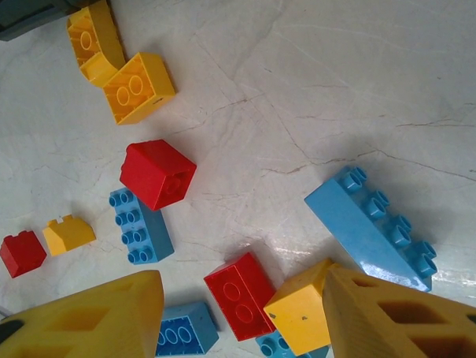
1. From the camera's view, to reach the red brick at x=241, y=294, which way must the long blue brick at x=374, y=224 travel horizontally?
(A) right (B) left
(B)
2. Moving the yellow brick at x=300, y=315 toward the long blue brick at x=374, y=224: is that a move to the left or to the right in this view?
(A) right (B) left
(A)
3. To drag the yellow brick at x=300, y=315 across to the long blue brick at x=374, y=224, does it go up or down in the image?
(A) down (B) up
(B)
